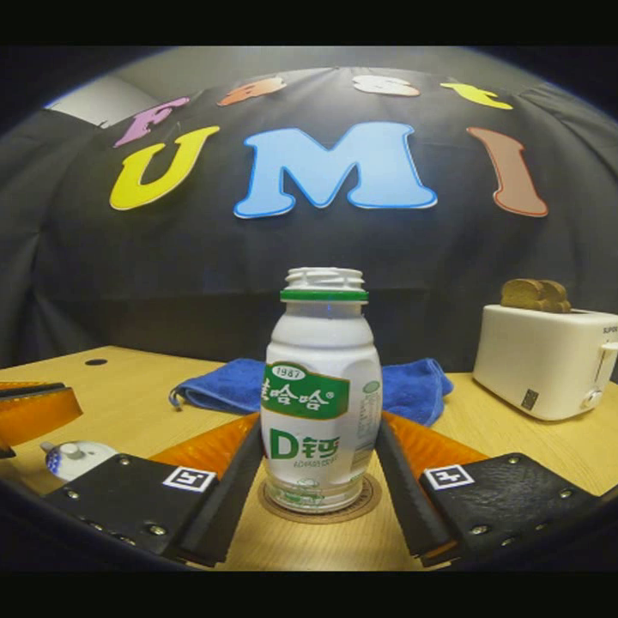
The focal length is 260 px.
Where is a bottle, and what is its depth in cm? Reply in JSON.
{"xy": [321, 378], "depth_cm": 10.0}
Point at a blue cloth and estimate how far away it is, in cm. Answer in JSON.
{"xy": [226, 391], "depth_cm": 29.0}
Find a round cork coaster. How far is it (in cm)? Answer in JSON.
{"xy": [363, 505], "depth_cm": 13.2}
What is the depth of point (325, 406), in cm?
10.1
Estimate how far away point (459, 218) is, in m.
0.340
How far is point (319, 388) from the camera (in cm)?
10.0
